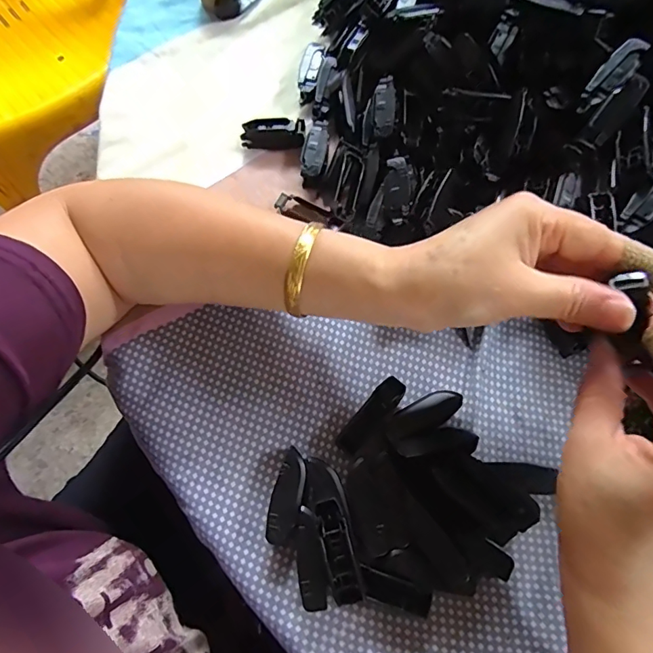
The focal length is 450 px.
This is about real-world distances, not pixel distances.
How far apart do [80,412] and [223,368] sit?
0.986 m

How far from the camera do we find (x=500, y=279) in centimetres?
20.0

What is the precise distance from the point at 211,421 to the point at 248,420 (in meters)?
0.025

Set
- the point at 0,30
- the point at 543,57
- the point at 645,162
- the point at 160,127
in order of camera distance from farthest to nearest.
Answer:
the point at 0,30, the point at 160,127, the point at 543,57, the point at 645,162

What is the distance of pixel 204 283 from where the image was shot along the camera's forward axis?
0.900ft

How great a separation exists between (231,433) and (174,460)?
1.57 inches

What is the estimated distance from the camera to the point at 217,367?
304mm

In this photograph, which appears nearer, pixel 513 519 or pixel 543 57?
pixel 513 519

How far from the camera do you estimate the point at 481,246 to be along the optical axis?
0.673 feet

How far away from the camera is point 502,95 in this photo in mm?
309

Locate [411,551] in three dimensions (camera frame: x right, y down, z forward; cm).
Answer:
(4.9, 13.0, 25.4)

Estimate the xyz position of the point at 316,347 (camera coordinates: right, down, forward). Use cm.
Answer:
(-0.7, 1.5, 30.7)

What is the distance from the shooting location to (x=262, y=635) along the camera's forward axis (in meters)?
0.454

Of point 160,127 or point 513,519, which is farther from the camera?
point 160,127

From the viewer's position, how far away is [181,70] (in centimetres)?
39.0

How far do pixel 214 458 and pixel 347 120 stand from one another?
0.264 meters

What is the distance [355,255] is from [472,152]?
0.138 meters

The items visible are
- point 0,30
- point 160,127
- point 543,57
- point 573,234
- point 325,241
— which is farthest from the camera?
point 0,30

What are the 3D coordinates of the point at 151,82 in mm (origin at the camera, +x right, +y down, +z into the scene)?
(-143, -199, 386)

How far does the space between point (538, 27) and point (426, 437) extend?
0.926ft

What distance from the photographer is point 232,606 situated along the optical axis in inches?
18.20

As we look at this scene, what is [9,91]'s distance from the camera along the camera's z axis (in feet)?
3.393

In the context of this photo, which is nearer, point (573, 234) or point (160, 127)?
point (573, 234)
